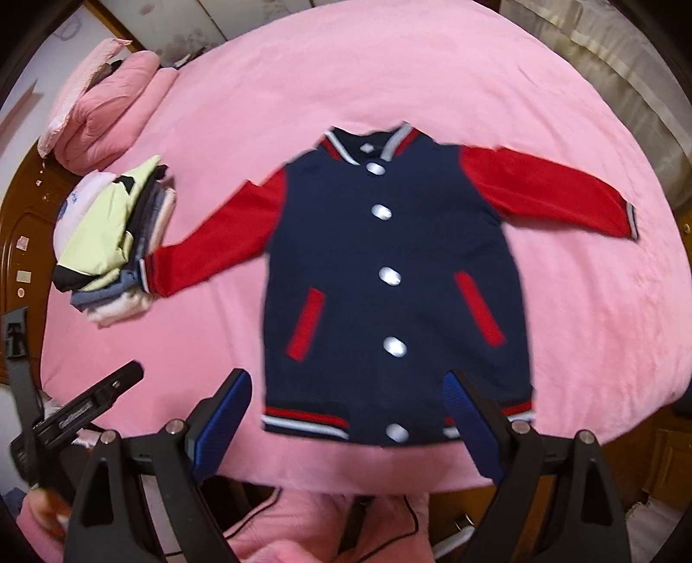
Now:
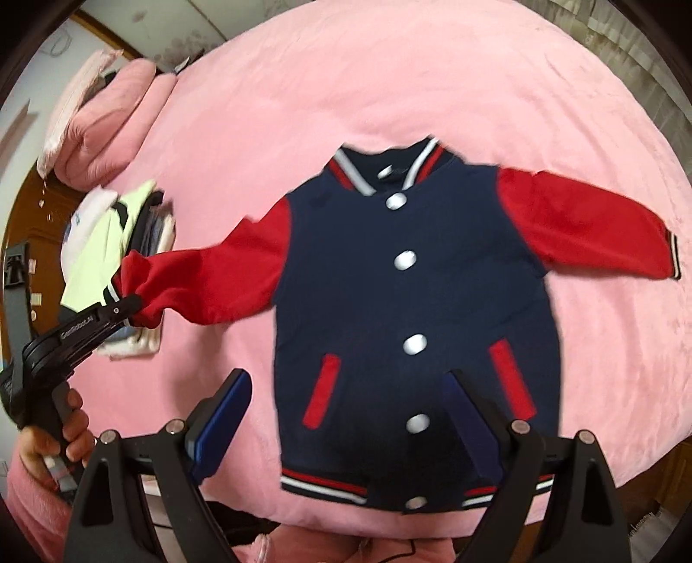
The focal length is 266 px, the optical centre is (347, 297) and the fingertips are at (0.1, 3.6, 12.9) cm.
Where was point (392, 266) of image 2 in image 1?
[371, 218]
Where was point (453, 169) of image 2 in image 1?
[422, 146]
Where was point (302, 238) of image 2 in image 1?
[295, 198]
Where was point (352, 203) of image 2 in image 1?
[340, 171]
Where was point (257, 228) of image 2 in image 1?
[256, 189]
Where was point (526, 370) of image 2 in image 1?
[491, 301]
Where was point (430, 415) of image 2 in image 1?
[407, 344]
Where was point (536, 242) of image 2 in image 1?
[492, 198]
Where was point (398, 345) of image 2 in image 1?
[376, 280]
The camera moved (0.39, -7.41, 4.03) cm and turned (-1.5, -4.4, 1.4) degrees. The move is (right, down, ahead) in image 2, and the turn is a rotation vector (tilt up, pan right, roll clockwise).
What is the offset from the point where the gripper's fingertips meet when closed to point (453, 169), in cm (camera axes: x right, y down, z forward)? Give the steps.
Match in image 1: (422, 146)
Lens distortion: too large to triangulate
Estimated depth ≈ 25.8 cm
Right of the camera ≈ 12.0 cm
Down from the camera ≈ -14.5 cm
Offset = (right, down, depth) − fingertips = (12.0, -14.5, 25.8) − (0.1, 3.6, 12.9) = (11.9, -18.1, 12.9) cm
Is that point where the fingertips would close? no
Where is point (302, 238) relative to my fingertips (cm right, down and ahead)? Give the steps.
Match in image 1: (295, 198)
Lens distortion: too large to triangulate
Estimated depth ≈ 29.6 cm
Right of the camera ≈ -5.2 cm
Down from the camera ≈ -6.7 cm
Offset = (right, down, depth) − fingertips = (-5.2, -6.7, 29.6) − (0.1, 3.6, 12.9) = (-5.3, -10.3, 16.7) cm
Is that point where the fingertips would close? no
